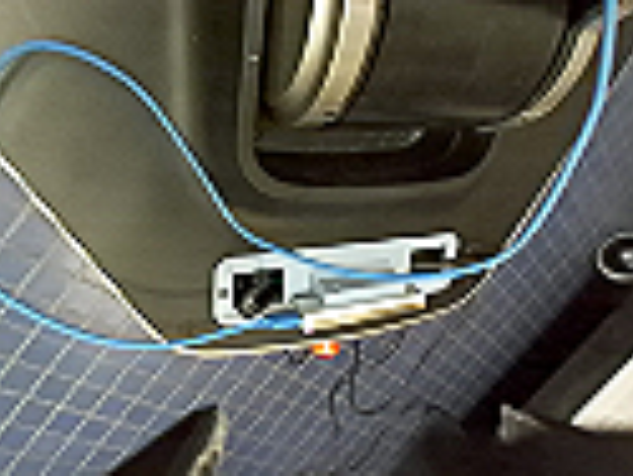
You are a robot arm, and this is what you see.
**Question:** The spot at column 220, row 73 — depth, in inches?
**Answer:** 9.8 inches.

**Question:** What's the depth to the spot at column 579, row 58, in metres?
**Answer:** It's about 0.262 metres away.

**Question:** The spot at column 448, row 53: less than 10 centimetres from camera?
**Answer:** no

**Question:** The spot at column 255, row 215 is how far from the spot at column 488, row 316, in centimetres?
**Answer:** 91.7 centimetres

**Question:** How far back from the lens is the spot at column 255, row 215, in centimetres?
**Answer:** 29.2 centimetres.

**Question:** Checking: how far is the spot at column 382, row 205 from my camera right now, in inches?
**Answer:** 13.5 inches.

